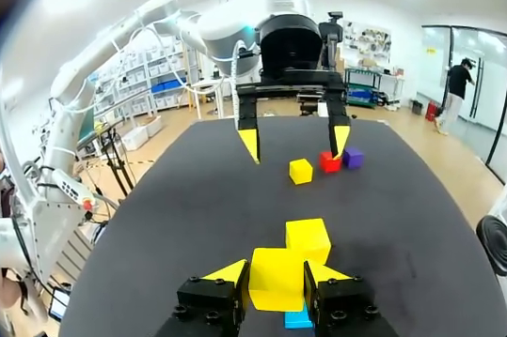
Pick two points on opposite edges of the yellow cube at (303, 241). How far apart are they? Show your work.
Actual size ≈ 3.3 cm
Opposite edges: (286, 241), (329, 241)
Size in pixels = 329 - 286 = 43 px
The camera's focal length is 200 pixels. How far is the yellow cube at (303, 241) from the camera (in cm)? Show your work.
Distance = focal length * actual size / size in pixels = 200 * 3.3 / 43 = 15.3 cm
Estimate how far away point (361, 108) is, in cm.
346.9
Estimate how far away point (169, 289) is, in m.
0.19
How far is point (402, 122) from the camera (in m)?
2.97
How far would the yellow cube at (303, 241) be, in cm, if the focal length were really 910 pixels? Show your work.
Distance = focal length * actual size / size in pixels = 910 * 3.3 / 43 = 69.8 cm
